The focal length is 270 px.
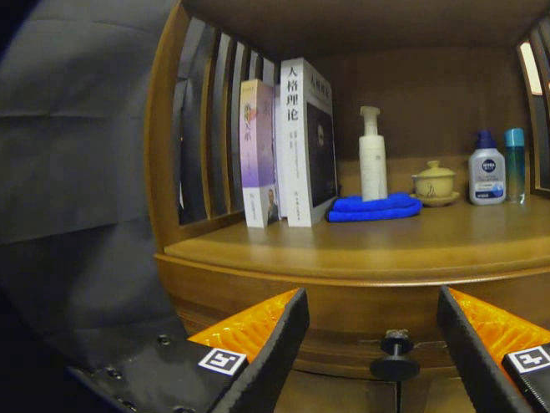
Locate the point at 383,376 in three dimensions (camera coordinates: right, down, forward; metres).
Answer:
(0.061, 0.143, 0.150)

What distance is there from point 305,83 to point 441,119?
28.4cm

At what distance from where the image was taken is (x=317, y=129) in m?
0.406

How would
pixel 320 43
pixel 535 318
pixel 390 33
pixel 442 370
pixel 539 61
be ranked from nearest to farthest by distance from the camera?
pixel 535 318
pixel 442 370
pixel 539 61
pixel 390 33
pixel 320 43

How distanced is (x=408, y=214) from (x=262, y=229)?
0.204 metres

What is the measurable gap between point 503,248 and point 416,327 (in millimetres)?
110

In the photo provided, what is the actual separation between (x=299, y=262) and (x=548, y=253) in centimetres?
21.8

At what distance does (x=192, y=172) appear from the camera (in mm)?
869

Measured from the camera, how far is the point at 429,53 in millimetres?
405

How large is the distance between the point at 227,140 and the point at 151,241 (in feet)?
1.836

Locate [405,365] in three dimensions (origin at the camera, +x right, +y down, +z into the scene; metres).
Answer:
(0.074, 0.129, 0.142)

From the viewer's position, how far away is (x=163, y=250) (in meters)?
0.314

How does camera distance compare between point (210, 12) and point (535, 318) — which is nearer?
point (535, 318)

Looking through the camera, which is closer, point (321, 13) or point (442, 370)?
point (442, 370)

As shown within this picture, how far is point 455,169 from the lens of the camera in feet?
1.395

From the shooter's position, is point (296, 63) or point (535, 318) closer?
point (535, 318)

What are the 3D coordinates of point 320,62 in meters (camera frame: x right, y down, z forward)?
(0.076, -0.359, 0.520)

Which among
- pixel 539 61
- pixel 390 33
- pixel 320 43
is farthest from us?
pixel 320 43

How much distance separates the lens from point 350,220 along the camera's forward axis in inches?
14.38

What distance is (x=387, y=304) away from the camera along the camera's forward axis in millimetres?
184

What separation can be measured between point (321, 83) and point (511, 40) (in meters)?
0.401

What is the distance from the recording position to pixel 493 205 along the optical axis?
319 mm

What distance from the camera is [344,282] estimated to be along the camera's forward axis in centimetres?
20.1
